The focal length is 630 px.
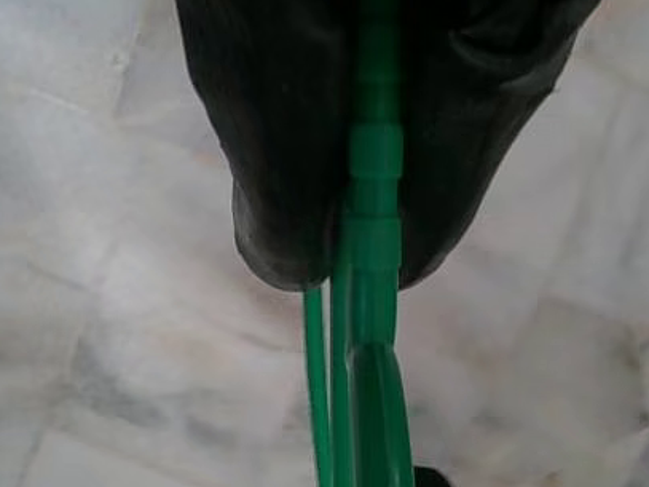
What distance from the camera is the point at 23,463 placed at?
0.76 metres

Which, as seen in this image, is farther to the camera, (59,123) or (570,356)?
(570,356)

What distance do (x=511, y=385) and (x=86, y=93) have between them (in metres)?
0.66

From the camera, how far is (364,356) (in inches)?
2.72

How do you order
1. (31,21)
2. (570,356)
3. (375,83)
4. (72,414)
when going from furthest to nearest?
1. (570,356)
2. (72,414)
3. (31,21)
4. (375,83)

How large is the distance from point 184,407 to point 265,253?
750 millimetres

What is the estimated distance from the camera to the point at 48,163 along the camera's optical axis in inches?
26.42

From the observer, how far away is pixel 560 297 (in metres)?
0.87

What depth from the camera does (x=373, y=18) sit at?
0.06 m

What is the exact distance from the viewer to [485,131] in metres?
0.07

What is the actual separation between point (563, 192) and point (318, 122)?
0.82 metres

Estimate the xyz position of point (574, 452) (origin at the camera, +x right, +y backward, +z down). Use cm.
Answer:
(38.9, -95.8, 32.5)

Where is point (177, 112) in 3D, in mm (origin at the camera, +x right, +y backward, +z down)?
(-154, -684, -135)

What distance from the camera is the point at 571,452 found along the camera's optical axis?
956 millimetres

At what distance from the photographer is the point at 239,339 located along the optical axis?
0.78 meters

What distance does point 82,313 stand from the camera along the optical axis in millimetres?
723

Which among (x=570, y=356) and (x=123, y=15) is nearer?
(x=123, y=15)

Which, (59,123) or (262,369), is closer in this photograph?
(59,123)

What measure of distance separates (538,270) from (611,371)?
0.22 m

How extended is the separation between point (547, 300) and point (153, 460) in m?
0.56

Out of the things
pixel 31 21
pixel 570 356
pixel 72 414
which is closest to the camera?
pixel 31 21

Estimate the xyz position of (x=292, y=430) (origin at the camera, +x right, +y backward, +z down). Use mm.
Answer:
(-43, -831, 249)

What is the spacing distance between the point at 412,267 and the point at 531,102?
2.5 cm
